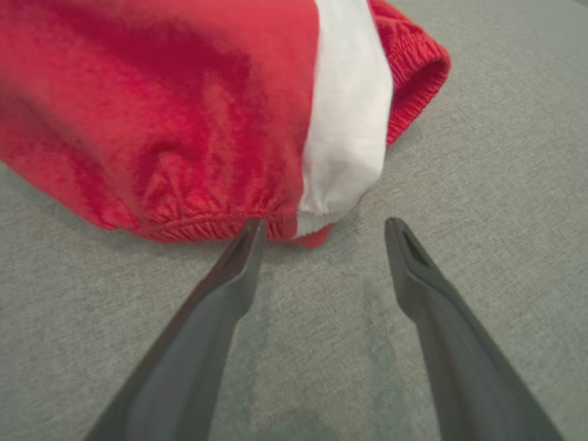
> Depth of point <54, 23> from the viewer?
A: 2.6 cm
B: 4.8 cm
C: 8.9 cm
C: 8.9 cm
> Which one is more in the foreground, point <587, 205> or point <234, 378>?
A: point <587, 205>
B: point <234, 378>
B: point <234, 378>
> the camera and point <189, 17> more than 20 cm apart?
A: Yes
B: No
B: No
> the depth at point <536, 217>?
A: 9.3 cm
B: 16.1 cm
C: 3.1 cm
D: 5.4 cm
B: 16.1 cm
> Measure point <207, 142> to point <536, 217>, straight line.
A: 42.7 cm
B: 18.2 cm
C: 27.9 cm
B: 18.2 cm
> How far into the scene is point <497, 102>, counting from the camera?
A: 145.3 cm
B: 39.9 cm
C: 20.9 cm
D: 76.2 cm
C: 20.9 cm
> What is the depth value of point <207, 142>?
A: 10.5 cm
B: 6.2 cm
A: 10.5 cm
